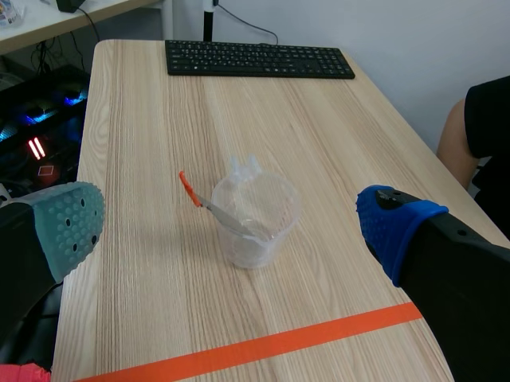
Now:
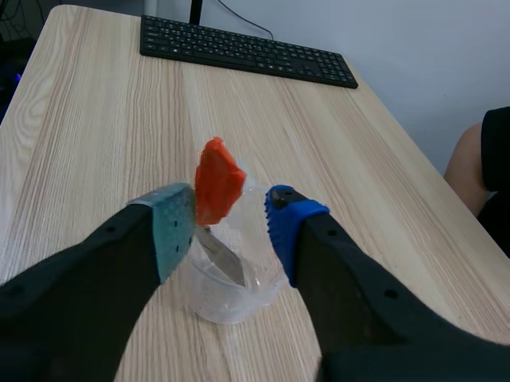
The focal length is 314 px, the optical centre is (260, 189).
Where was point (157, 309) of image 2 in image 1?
[206, 261]
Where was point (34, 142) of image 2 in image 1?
[106, 155]
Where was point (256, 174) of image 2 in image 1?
[269, 164]
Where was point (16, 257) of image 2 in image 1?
[111, 234]
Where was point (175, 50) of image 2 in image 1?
[196, 67]
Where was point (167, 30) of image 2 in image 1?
[187, 50]
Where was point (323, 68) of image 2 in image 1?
[323, 64]
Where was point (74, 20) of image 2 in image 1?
[113, 53]
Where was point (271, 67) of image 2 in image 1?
[276, 70]
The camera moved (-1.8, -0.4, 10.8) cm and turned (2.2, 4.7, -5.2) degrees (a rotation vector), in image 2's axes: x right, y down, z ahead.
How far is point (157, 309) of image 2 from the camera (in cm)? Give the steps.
Same point in image 1: (206, 261)
Lens distortion: small
Without the rotation = (206, 261) rotated by (-2.2, -4.7, 5.2) degrees = (171, 269)
Parallax in y = 269 - 309 = -40 px
Pixels from centre = 269 - 189 = 80 px
Depth = (focal length × move down - pixels from centre × move ahead) / parallax = (314 × (-0.4) - 80 × 10.8) / (-40) = (-125.6 - 864) / (-40) = -989.6 / (-40) = 24.7 cm
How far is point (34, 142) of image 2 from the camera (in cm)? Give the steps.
Same point in image 1: (106, 155)
Lens distortion: small
Without the rotation = (106, 155) rotated by (-2.2, -4.7, 5.2) degrees = (77, 150)
Parallax in x = 77 - 34 = 43 px
Pixels from centre = 77 - 260 = -183 px
Depth = (focal length × move right - pixels from centre × move ahead) / parallax = (314 × (-1.8) - (-183) × 10.8) / 43 = (-565.2 - (-1976.4)) / 43 = 1411.2 / 43 = 32.8 cm
